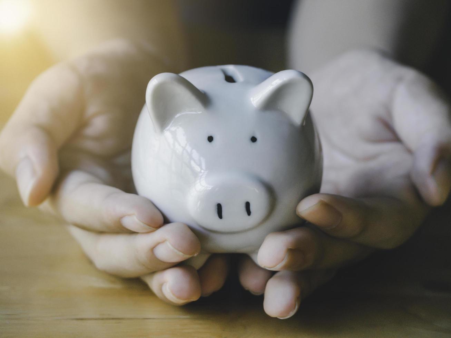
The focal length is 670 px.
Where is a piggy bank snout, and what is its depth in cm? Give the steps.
Pixel: (230, 202)
Edges: (189, 204), (273, 199)
Size in the image = sqrt((273 - 189)**2 + (204 - 199)**2) = 84 px
True size ~ 3.2 cm
Depth = focal length * true size / size in the image = 670 * 3.2 / 84 = 25.5 cm
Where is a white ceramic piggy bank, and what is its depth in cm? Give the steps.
Pixel: (227, 153)
Edges: (158, 74), (292, 226)
Size in the image = sqrt((292 - 158)**2 + (226 - 74)**2) = 203 px
True size ~ 7.9 cm
Depth = focal length * true size / size in the image = 670 * 7.9 / 203 = 26.1 cm
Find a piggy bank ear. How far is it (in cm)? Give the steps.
Pixel: (285, 95)
Edges: (251, 92), (311, 97)
Size in the image = sqrt((311 - 251)**2 + (97 - 92)**2) = 60 px
True size ~ 2.4 cm
Depth = focal length * true size / size in the image = 670 * 2.4 / 60 = 26.8 cm
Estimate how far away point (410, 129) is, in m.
0.331
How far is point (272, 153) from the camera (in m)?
0.261
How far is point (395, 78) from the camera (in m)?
0.362
